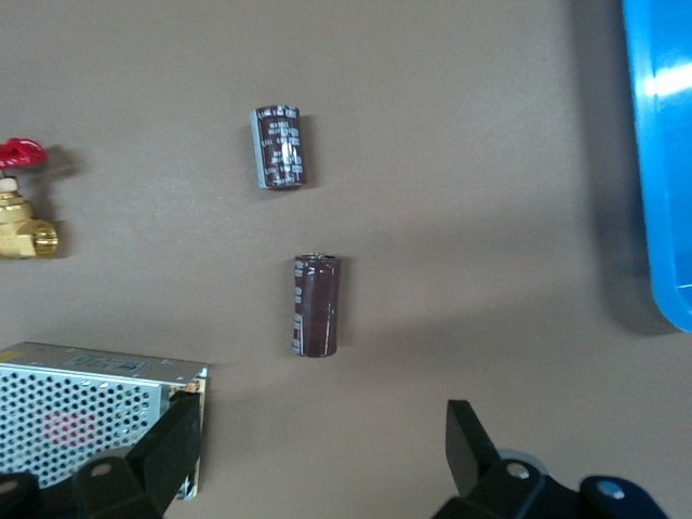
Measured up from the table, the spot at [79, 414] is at 3.3 centimeters.
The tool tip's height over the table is 12.4 centimeters.
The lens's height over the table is 28.0 centimeters.
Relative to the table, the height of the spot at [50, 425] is 3.3 centimeters.
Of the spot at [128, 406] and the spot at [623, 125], the spot at [623, 125] is lower.
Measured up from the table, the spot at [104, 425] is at 3.3 centimeters.
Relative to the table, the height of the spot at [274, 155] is 3.0 centimeters.
